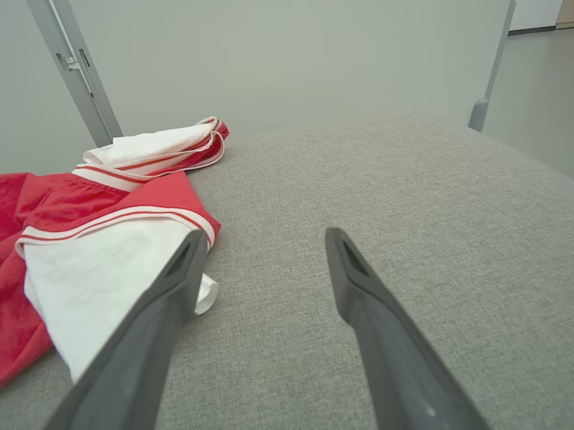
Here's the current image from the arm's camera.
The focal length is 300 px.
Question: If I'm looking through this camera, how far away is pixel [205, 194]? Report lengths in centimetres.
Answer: 30.7 centimetres.

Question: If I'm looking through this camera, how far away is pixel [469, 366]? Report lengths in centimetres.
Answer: 17.2 centimetres.

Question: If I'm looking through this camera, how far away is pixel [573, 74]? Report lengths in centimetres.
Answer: 195.7 centimetres.

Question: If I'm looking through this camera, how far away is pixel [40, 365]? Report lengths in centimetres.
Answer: 16.9 centimetres.

